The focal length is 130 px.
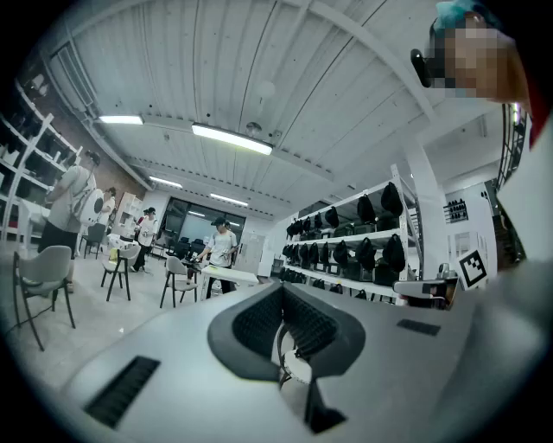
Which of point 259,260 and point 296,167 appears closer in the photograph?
point 296,167

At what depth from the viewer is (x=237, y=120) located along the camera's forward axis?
5.343 ft

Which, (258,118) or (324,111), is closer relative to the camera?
(324,111)

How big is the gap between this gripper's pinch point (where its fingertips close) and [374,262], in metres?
1.131

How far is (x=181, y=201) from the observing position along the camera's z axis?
4.569 metres

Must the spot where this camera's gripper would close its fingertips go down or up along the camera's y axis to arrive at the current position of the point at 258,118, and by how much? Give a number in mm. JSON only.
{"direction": "up", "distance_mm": 1472}

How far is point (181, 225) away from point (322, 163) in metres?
5.295

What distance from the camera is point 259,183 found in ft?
11.092

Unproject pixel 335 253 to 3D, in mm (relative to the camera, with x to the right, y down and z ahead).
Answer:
(534, 316, 1172)

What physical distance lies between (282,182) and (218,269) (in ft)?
7.741

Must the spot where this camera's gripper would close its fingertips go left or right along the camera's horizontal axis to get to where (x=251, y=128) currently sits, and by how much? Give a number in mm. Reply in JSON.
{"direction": "left", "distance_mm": 350}

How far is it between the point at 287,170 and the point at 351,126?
150.4 centimetres

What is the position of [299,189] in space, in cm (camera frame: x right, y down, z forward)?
(51.0, -80.5, 330.8)

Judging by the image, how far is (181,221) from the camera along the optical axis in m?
4.440

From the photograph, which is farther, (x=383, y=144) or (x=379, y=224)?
(x=383, y=144)

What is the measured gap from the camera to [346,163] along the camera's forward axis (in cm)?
212.6

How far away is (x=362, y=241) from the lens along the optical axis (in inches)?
38.39

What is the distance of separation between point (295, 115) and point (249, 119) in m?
0.668

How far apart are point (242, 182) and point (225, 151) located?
113.4cm

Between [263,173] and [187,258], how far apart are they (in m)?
3.733

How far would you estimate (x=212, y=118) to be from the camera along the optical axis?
62.90 inches

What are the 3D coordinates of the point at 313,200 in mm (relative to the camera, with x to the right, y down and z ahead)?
(864, -511, 3284)

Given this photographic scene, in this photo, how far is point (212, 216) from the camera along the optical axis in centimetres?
493.2

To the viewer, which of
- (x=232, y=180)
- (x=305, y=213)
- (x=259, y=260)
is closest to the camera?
(x=232, y=180)

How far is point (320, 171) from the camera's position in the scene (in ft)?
7.666

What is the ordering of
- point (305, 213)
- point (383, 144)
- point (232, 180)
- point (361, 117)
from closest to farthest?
point (361, 117), point (383, 144), point (232, 180), point (305, 213)

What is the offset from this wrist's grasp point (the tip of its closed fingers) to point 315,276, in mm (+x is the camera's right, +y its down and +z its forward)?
(420, 616, 1339)
